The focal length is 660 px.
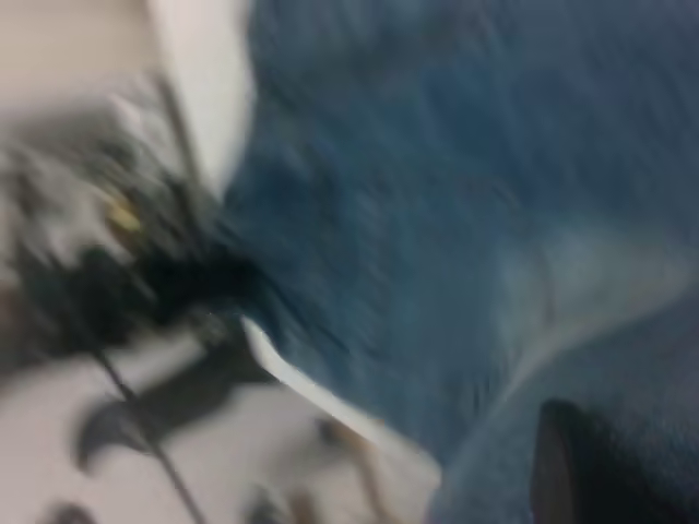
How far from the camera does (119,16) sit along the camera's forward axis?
814mm

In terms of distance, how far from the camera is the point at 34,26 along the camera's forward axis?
77.3cm

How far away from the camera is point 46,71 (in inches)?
31.23

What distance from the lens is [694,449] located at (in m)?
0.105

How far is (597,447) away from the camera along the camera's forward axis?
104 mm
